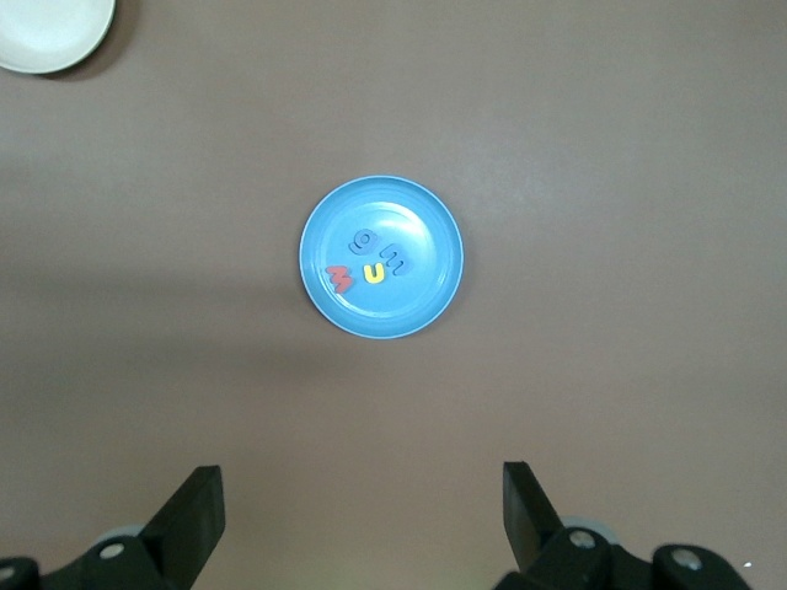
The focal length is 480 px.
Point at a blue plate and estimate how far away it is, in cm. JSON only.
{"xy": [381, 240], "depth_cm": 59.0}
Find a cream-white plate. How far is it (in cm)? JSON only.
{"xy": [47, 36], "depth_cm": 55.5}
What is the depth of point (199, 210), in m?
0.590
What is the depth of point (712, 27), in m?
0.560
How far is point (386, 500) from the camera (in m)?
0.648
